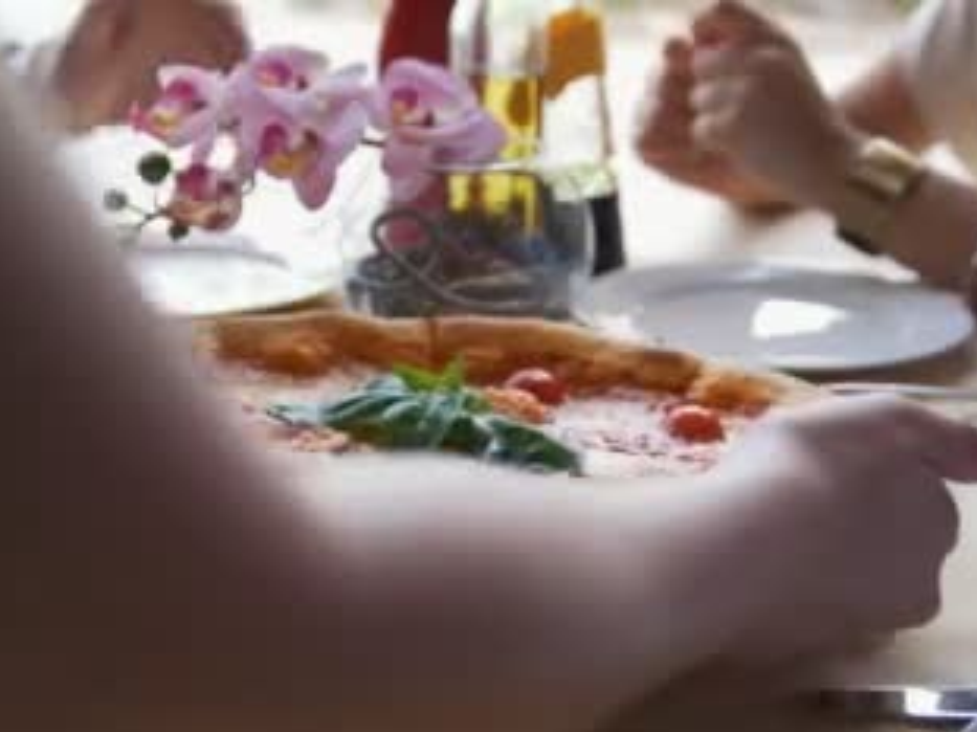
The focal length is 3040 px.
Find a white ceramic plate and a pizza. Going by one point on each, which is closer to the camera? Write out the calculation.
White ceramic plate: pixel (780, 315), depth ~ 170.7 cm
Pizza: pixel (485, 394), depth ~ 146.6 cm
Comparison: 146.6 < 170.7
Answer: pizza
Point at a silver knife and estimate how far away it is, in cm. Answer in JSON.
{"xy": [915, 702], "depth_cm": 121.4}
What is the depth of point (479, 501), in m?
0.978
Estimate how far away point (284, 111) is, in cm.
159.6
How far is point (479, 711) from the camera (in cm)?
96.8
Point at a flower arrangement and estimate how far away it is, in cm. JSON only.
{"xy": [296, 133], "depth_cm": 160.0}
